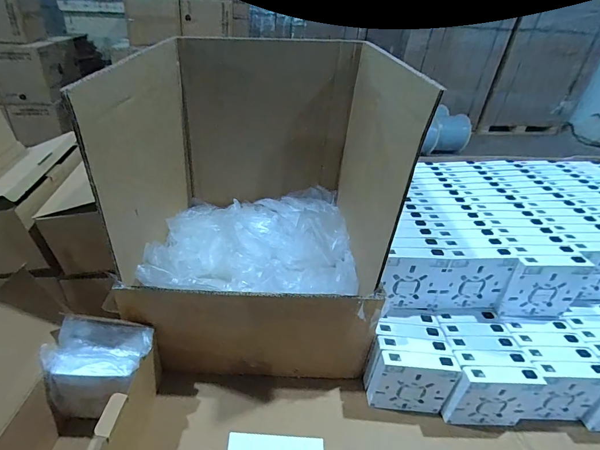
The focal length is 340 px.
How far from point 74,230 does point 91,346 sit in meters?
0.149

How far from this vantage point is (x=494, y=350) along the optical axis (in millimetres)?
438

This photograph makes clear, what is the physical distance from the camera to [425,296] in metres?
0.468

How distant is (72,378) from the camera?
33.0 cm

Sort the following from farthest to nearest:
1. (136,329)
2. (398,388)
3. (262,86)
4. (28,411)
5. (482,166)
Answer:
(482,166) > (262,86) > (398,388) > (136,329) > (28,411)

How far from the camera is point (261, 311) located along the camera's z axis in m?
0.396

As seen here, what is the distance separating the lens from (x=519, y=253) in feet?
1.513

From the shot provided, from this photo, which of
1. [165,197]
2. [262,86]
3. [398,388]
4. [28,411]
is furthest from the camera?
[262,86]

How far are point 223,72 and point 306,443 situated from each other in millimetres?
501

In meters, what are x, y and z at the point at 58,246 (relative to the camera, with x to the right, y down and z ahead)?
(-0.311, 0.027, 0.405)

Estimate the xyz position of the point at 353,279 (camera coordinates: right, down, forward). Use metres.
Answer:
(0.068, 0.071, 0.463)

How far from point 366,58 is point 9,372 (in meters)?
0.580

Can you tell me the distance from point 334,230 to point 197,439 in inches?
13.11

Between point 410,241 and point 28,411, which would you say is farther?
point 410,241

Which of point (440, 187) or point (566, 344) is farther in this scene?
point (440, 187)

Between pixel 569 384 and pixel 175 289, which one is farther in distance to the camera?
pixel 569 384

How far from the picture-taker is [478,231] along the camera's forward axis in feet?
1.629

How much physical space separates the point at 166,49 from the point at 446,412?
58.1 centimetres

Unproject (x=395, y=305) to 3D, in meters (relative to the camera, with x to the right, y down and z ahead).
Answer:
(0.123, 0.105, 0.468)

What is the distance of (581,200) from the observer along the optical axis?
23.52 inches

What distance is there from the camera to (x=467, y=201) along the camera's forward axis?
56.4 centimetres

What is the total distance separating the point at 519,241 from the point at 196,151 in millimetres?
497

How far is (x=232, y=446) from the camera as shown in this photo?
302mm
